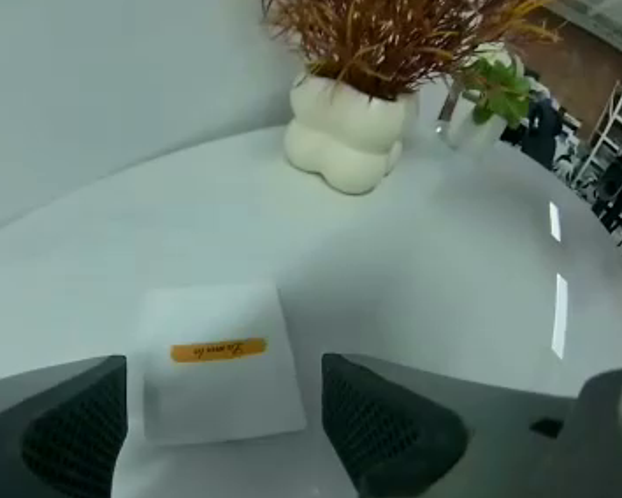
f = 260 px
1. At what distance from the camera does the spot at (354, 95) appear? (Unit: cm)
16.6
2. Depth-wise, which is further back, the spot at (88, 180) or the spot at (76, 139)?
spot at (88, 180)
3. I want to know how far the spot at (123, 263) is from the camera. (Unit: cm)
13.0
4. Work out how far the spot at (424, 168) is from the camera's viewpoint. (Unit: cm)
29.3
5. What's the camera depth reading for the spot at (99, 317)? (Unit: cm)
10.7
